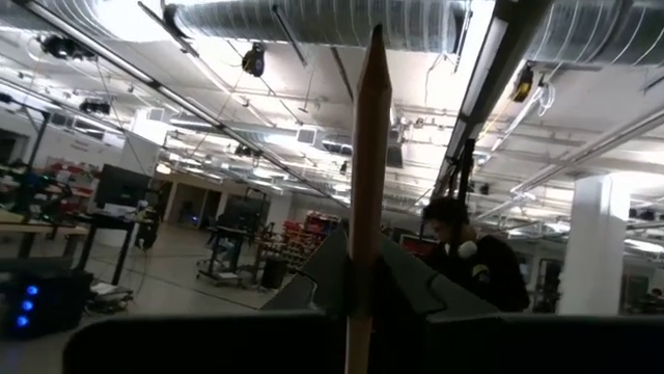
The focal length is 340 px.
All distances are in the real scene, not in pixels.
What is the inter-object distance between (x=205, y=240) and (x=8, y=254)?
2.74m

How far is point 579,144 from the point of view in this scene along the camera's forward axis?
13.045 ft

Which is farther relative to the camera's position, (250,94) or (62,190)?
(250,94)

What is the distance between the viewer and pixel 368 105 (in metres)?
0.07

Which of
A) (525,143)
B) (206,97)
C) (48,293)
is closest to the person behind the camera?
(48,293)

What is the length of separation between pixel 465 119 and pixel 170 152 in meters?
4.80

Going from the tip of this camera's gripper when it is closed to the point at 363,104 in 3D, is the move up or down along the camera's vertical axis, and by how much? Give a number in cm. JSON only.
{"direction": "up", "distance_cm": 3.7}

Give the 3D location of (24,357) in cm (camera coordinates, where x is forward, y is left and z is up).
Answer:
(231.3, 215.2, -116.4)

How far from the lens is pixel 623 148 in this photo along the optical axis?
382.4cm

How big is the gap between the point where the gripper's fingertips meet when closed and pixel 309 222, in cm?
571.8

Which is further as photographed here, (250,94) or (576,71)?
(250,94)

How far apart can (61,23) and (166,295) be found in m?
3.06

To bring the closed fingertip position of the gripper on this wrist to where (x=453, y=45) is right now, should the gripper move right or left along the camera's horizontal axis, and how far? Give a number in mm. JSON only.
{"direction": "right", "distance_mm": 752}

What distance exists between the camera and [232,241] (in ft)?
18.23

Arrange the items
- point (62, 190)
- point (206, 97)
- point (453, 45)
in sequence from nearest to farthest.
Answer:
point (453, 45), point (62, 190), point (206, 97)

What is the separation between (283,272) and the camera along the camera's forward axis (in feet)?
18.35

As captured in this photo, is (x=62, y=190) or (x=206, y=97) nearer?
(x=62, y=190)

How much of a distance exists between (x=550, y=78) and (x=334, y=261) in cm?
371.0

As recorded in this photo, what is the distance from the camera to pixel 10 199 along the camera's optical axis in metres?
2.97

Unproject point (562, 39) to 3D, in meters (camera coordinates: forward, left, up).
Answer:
(1.977, -1.361, 0.892)

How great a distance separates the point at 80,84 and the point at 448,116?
5.21 m

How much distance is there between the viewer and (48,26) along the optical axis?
2.99m

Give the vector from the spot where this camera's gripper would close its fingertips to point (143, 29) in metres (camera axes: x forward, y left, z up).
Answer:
(2.673, 1.608, 1.361)

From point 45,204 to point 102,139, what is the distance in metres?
2.35

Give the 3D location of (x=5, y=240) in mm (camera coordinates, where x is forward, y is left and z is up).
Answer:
(3026, 2991, -459)

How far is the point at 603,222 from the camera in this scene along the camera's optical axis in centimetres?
405.7

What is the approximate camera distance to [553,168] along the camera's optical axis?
4.47m
